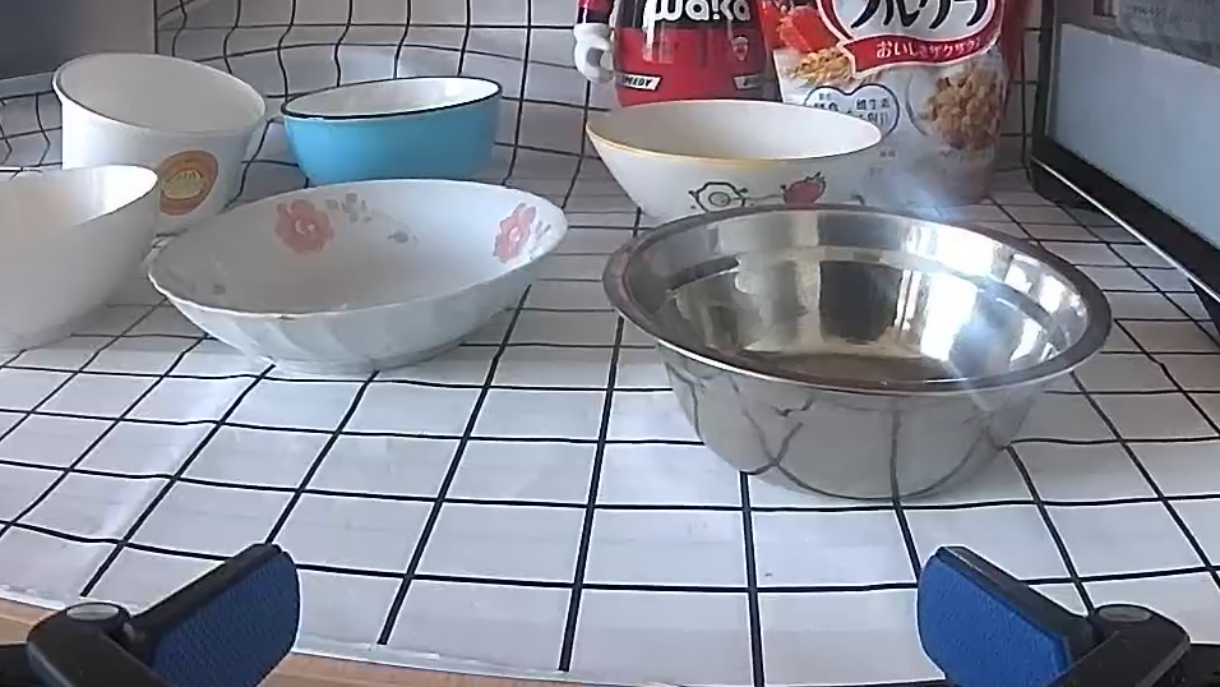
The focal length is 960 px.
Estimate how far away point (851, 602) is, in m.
0.247
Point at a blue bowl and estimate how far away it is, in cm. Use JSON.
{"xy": [394, 132], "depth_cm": 52.5}
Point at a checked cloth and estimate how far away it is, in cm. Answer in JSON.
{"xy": [465, 489], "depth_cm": 30.5}
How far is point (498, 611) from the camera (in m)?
0.249
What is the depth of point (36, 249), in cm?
37.2
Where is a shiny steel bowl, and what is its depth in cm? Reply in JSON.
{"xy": [860, 349], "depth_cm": 35.6}
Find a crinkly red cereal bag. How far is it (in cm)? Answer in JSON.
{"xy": [892, 4], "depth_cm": 57.0}
